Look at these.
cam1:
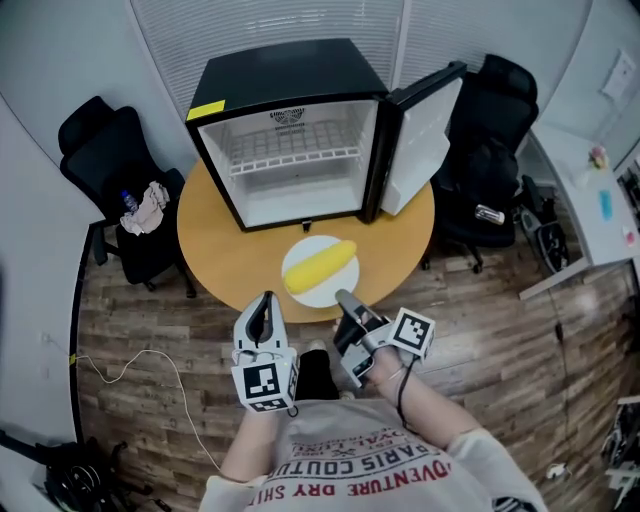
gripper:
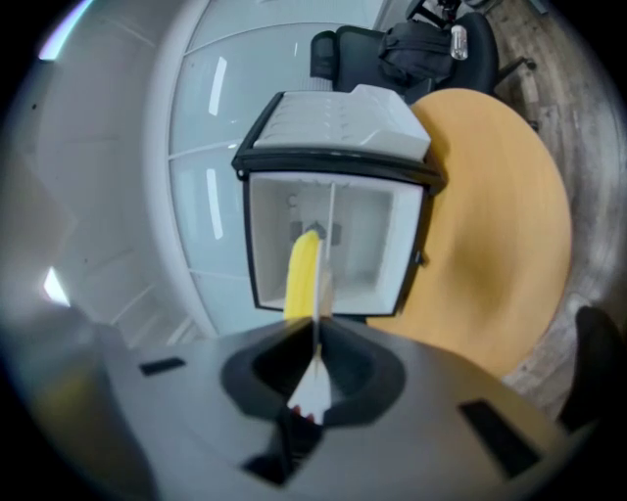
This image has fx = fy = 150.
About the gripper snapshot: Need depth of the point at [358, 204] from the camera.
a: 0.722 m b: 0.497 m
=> b: 0.497 m
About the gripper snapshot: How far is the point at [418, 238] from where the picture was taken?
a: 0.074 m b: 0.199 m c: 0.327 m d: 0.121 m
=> c: 0.327 m
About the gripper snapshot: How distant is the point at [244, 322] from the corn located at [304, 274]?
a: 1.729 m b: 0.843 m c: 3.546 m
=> a: 1.729 m
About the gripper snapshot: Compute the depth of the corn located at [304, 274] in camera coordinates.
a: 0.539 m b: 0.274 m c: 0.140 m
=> c: 0.140 m
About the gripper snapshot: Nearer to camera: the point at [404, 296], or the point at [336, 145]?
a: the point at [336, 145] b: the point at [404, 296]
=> a: the point at [336, 145]
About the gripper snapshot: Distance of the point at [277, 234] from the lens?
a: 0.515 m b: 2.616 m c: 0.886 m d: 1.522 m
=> a: 0.515 m
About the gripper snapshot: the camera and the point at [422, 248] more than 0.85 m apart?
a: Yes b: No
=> b: No
